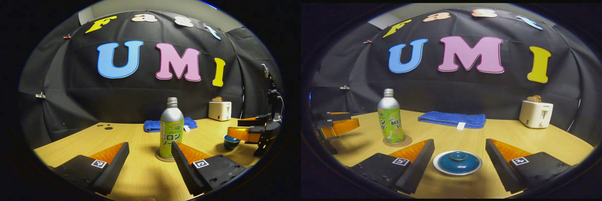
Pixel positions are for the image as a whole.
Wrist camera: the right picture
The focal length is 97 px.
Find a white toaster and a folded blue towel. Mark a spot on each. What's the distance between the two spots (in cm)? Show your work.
White toaster: at (535, 114), depth ≈ 35.1 cm
Folded blue towel: at (452, 118), depth ≈ 50.5 cm
Gap in the image plane ≈ 40.8 cm
Depth gap = 50.5 - 35.1 = 15.4 cm
Distance = √(gap in the image plane² + depth gap²) = √(40.8² + 15.4²) = 43.6 cm
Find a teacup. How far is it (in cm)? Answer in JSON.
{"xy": [457, 162], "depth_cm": 12.5}
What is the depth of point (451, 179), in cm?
12.4
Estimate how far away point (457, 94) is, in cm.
54.0
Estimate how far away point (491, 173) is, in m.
0.139
